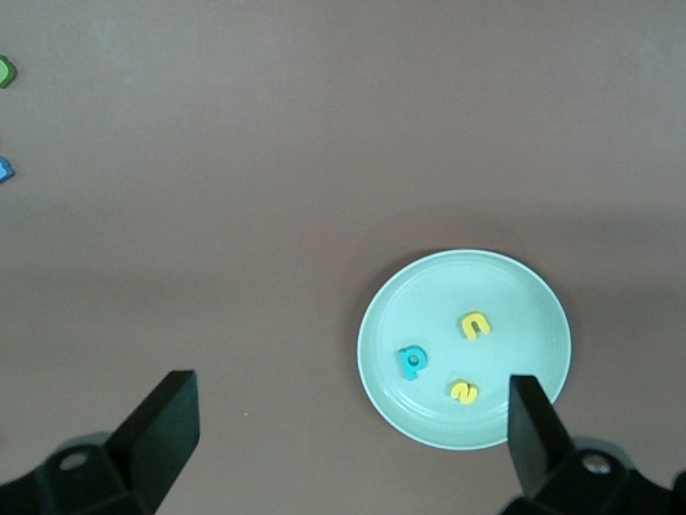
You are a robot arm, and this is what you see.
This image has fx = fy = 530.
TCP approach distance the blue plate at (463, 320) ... 32.7 cm.
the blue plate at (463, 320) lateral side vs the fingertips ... Right.
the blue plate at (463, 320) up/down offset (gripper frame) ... Down: 9.9 cm.
